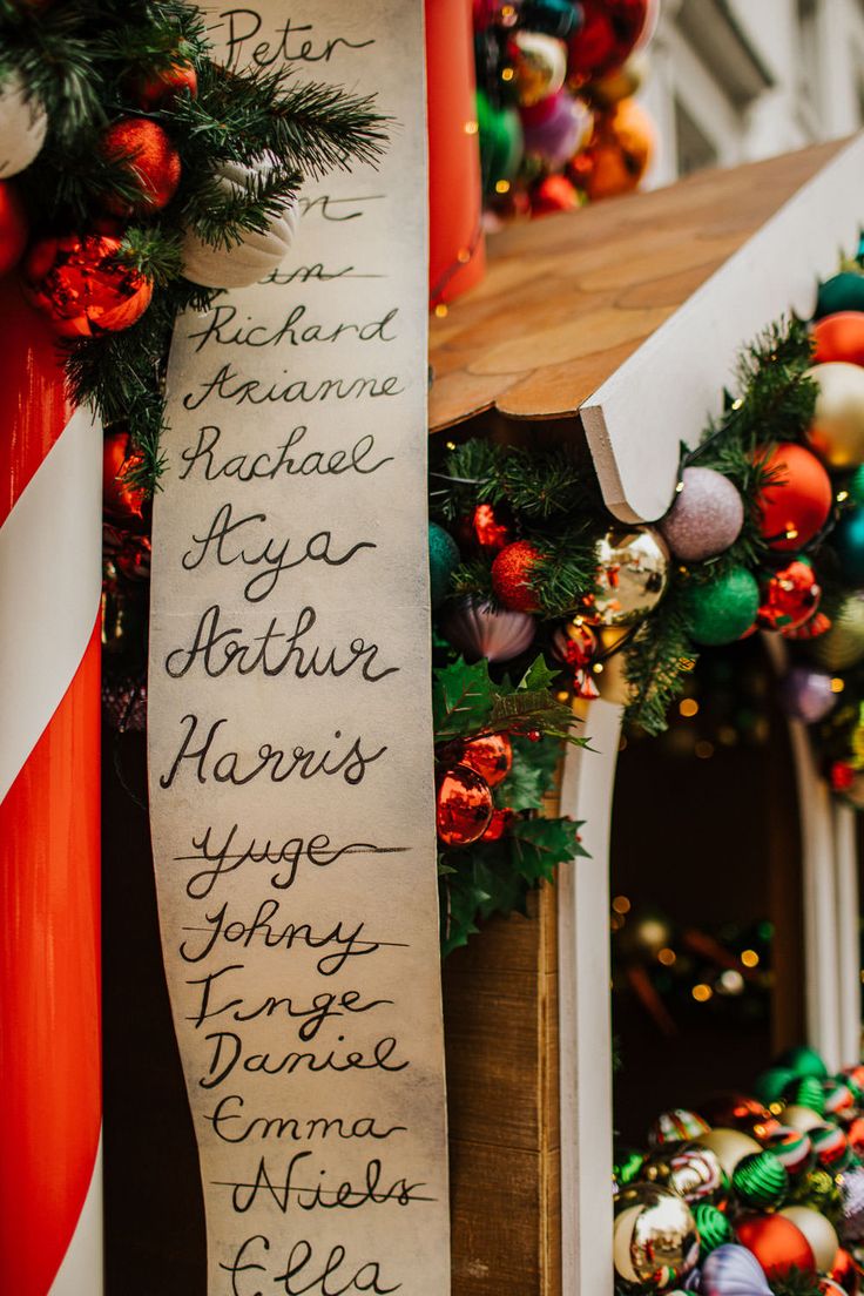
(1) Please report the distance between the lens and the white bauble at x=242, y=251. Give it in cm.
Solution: 134 cm.
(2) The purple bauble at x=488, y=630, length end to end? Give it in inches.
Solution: 3 in.
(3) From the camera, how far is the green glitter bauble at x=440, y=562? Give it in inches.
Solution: 58 in.
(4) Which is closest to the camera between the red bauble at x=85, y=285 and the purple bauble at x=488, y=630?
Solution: The red bauble.
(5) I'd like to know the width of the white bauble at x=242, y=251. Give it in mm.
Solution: 93 mm.
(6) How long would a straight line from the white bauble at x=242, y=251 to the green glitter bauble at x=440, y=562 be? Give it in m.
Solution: 0.31 m.
